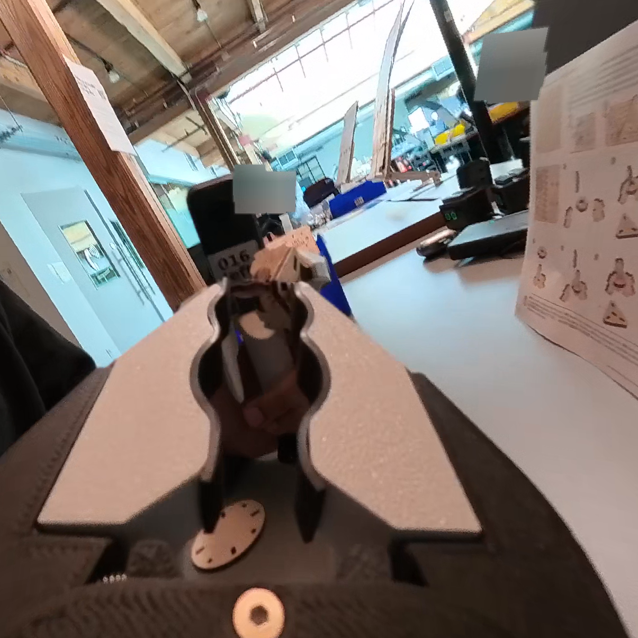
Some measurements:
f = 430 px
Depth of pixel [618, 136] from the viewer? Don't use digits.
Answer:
Two hundred thirty-four millimetres.
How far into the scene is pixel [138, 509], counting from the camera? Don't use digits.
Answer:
Sixty-two millimetres.
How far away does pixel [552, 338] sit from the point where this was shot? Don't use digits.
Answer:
Three hundred nine millimetres.
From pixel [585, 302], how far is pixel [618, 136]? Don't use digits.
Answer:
Ninety-one millimetres.
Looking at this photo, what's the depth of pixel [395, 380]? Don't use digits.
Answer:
Ninety-four millimetres.
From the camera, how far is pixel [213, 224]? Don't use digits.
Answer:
Three hundred one millimetres.
